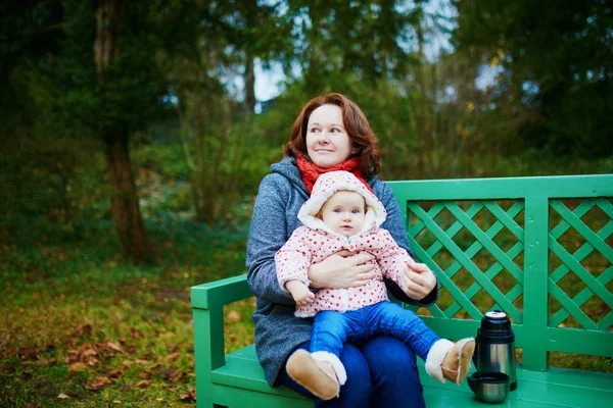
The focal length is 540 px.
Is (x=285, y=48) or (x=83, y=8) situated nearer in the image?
(x=285, y=48)

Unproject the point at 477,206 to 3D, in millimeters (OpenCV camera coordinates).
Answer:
(869, 13, 2752)

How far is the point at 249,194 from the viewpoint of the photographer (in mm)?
10812

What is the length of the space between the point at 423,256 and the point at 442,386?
2.50ft

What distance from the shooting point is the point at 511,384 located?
2.25m

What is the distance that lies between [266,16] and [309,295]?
515cm

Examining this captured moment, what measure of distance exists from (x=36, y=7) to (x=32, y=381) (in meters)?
4.73

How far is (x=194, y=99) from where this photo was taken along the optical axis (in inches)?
355

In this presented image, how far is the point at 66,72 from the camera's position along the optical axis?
614 cm

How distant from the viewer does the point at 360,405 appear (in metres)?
2.02

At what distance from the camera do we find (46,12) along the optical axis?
684cm

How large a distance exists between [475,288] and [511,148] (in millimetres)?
6869

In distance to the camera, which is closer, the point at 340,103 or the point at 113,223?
the point at 340,103

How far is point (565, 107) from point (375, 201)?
5426 mm

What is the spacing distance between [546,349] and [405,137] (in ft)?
22.2

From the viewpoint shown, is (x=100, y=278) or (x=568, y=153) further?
(x=568, y=153)

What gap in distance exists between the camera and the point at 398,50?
20.5ft

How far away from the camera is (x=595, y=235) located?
2.42 m

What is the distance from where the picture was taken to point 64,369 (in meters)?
3.69

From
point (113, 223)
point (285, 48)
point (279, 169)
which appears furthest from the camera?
point (113, 223)

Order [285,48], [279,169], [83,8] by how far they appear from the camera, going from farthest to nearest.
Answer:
[83,8] → [285,48] → [279,169]

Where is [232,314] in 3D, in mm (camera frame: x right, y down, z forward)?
(-717, 1072, 5242)

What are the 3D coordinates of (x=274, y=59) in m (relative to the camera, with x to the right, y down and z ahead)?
(-0.33, -1.48, 5.55)
